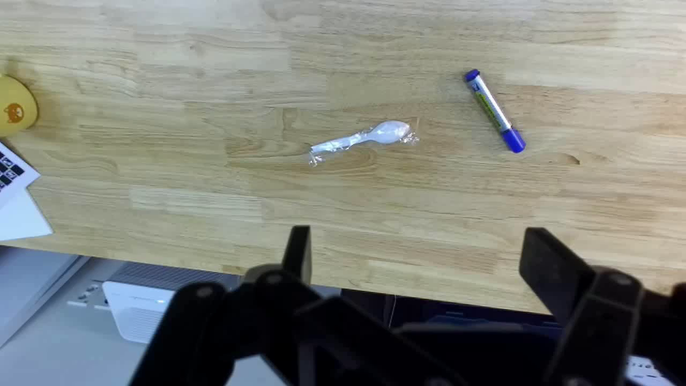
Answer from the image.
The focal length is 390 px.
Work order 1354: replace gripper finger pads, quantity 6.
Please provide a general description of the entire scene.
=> The photograph looks down on a light wooden surface that holds a plastic-wrapped white spoon and a marker with blue ends. A yellow object bearing an orange animal design and part of a white item with a black pattern appear at the left edge. The dark fingers of a gripper extend into view from the bottom.
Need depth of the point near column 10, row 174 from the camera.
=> Roughly 0.703 m from the viewpoint.
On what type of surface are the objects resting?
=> A light wooden tabletop
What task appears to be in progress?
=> The open gripper appears to be positioned to pick up an item from the table.
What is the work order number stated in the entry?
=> Work order 1354
